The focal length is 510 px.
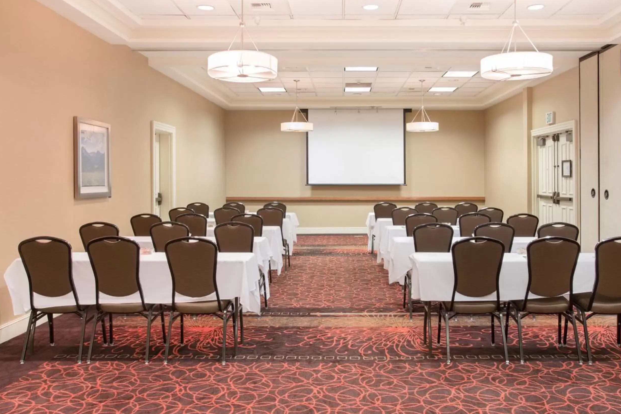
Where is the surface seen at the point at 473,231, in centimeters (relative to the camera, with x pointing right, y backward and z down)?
(187, -578, 27)

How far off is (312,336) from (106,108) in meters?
4.47

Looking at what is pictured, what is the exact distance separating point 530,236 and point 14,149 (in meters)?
6.09

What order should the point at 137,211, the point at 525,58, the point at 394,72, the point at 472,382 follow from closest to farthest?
1. the point at 472,382
2. the point at 525,58
3. the point at 137,211
4. the point at 394,72

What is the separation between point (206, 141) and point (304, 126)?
93.8 inches

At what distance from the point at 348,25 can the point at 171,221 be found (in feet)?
12.1

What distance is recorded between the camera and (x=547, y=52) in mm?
7767

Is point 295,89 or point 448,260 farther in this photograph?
point 295,89

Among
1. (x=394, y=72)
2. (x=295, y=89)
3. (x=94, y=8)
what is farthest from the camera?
(x=295, y=89)

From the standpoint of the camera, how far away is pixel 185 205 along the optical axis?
34.4 feet

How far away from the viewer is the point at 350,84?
1165 cm

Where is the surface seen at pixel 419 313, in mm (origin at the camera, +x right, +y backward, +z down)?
(1215, -5655, 1180)

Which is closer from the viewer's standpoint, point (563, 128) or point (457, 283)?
point (457, 283)

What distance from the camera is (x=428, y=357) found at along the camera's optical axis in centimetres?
424

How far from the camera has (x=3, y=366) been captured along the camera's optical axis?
14.1ft

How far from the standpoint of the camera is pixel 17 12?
5.30 metres

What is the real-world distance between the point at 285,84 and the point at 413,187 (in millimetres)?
4859

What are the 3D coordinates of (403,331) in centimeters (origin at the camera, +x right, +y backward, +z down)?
(91, -499, 122)

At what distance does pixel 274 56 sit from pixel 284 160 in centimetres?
705

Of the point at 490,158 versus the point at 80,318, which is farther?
the point at 490,158

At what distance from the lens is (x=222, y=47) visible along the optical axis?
24.9 feet

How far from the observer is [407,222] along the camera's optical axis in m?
6.70

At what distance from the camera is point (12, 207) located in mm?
5227
